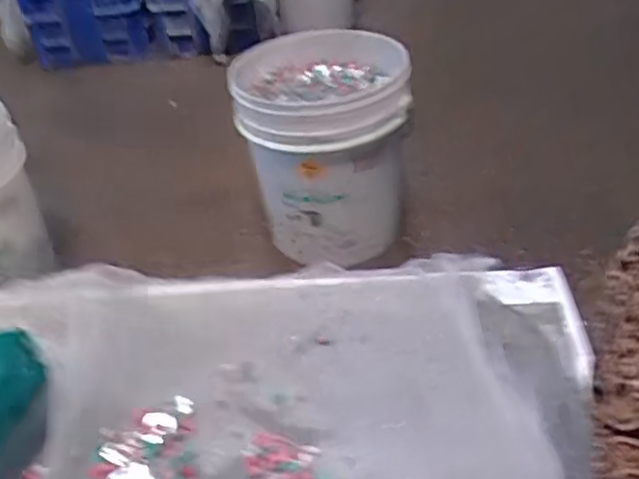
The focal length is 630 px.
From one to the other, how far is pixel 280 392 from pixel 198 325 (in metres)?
0.18

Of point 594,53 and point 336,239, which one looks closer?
point 336,239

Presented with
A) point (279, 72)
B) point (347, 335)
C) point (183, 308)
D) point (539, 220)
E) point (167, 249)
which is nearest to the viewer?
point (347, 335)

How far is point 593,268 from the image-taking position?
1148mm

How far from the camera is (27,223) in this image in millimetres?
1071

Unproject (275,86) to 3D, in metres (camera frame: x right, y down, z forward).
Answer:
(-0.081, -0.281, 1.156)

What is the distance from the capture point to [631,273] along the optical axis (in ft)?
1.39

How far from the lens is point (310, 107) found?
3.172 feet

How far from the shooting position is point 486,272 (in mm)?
963

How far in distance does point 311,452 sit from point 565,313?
0.40 metres

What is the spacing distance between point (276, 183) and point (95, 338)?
1.250ft

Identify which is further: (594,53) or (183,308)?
(594,53)

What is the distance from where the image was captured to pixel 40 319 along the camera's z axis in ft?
3.13

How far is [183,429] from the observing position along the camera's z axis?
31.41 inches

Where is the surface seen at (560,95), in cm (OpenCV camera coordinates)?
(56.6, -33.9, 147.9)

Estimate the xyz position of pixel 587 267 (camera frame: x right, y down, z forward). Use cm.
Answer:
(49.4, 5.1, 116.3)

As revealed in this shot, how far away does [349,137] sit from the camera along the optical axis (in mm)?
1016

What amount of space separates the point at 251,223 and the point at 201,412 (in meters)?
0.57

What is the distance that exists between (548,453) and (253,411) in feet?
1.18

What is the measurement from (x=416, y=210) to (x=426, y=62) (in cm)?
30.7

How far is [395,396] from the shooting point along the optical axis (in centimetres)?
82.1

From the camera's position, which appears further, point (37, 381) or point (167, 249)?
point (167, 249)

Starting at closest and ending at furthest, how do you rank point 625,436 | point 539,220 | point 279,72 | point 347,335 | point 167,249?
point 625,436 < point 347,335 < point 279,72 < point 167,249 < point 539,220
